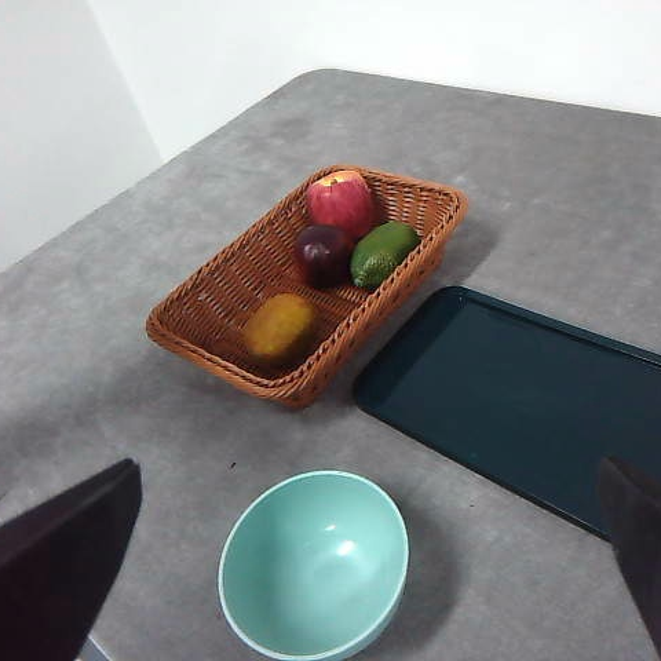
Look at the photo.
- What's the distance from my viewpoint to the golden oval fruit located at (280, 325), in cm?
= 53.1
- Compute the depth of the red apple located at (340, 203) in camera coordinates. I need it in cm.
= 62.0
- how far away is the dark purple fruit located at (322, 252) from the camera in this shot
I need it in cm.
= 58.8
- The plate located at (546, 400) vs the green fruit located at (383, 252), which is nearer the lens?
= plate
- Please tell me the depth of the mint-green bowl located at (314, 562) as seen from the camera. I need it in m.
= 0.433
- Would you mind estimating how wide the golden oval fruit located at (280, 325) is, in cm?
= 7.1
